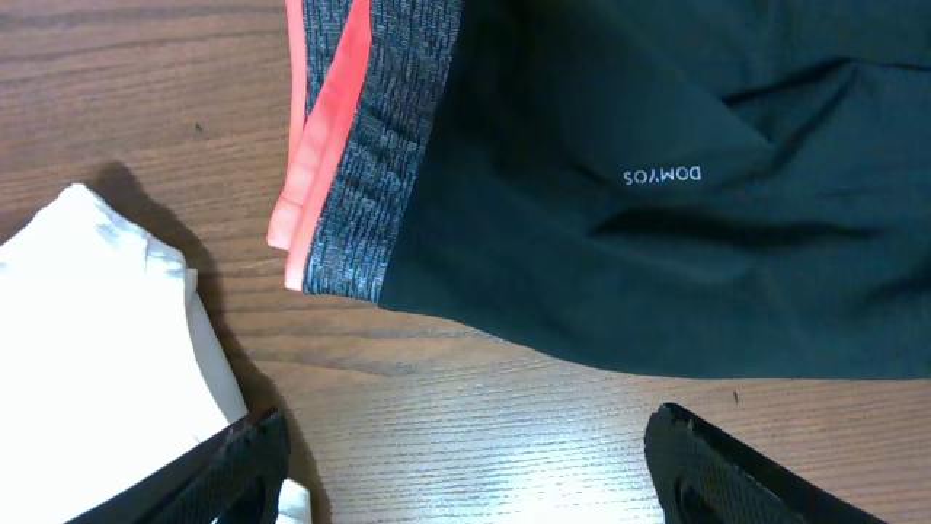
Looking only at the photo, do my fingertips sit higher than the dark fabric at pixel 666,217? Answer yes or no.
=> No.
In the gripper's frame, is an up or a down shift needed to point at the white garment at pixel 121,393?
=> Down.
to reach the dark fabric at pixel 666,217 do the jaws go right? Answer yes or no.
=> Yes.
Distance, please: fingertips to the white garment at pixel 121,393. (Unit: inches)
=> 8.0in.
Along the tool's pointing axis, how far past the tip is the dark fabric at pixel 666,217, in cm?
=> 15.4cm.
